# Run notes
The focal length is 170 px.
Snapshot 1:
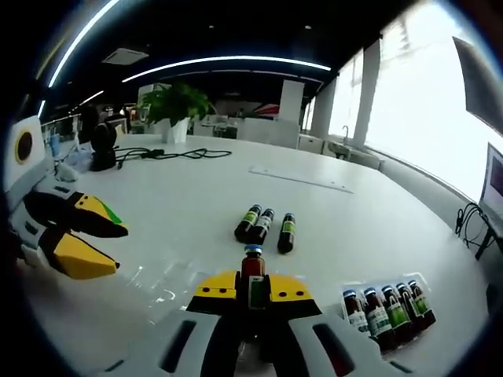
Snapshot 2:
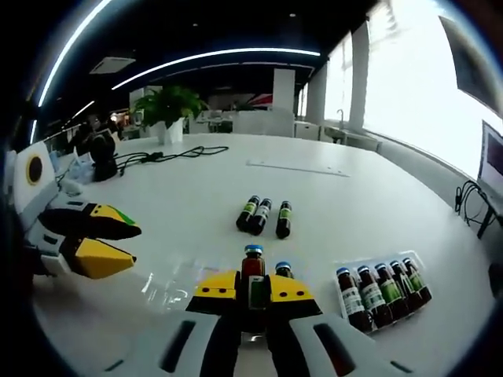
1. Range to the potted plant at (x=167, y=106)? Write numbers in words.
sixty-one centimetres
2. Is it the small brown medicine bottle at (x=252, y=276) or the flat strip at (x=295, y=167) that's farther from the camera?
the flat strip
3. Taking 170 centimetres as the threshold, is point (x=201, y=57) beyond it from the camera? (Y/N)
Y
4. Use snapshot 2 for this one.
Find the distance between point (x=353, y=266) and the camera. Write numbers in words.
sixteen centimetres
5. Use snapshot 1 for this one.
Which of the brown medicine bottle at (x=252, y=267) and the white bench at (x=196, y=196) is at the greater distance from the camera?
the white bench
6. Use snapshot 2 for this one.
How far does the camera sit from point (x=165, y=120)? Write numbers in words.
sixty-four centimetres
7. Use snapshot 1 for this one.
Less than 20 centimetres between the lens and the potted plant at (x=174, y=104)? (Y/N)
N
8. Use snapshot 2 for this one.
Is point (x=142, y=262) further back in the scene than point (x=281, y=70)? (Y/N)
N
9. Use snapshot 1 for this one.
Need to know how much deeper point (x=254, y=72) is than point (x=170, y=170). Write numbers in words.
three hundred seventy-nine centimetres
